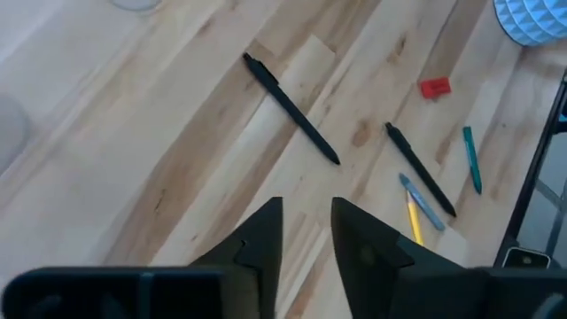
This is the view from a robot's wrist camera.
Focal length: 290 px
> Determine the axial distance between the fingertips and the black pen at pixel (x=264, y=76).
~19.8 cm.
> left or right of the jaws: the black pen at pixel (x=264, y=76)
Left.
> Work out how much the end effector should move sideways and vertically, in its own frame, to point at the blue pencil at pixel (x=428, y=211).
15.8 cm right, 11.5 cm down.
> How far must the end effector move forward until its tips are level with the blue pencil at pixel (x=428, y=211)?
~20.2 cm.
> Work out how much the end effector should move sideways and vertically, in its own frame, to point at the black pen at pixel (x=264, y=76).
3.2 cm left, 3.8 cm up.
